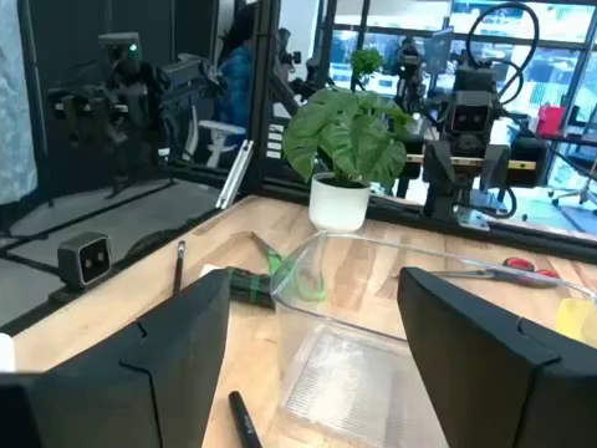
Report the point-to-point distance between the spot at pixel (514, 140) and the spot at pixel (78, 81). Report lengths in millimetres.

807 mm

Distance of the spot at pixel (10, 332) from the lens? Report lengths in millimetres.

348 mm

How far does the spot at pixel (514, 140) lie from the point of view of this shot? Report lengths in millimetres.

525 mm

